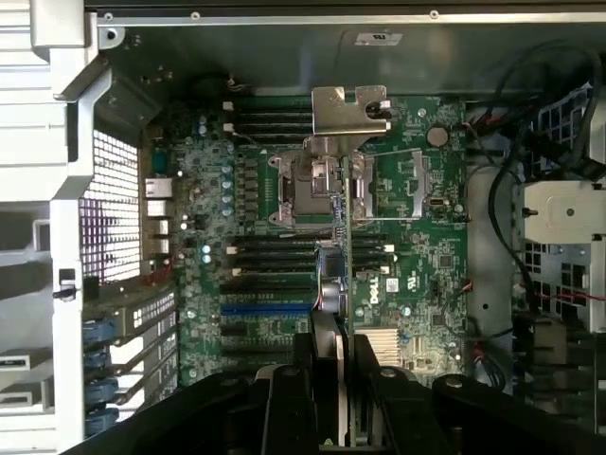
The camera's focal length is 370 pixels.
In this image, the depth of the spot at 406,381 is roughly 10.3 centimeters.
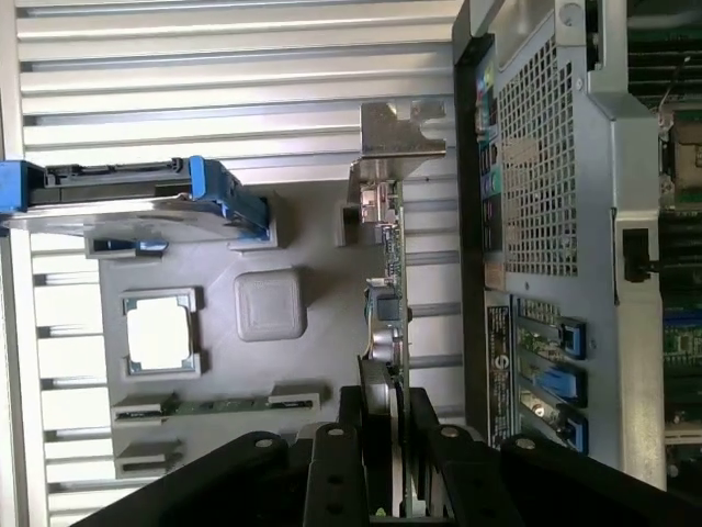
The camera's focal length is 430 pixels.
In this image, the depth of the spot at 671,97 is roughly 30.4 centimeters.
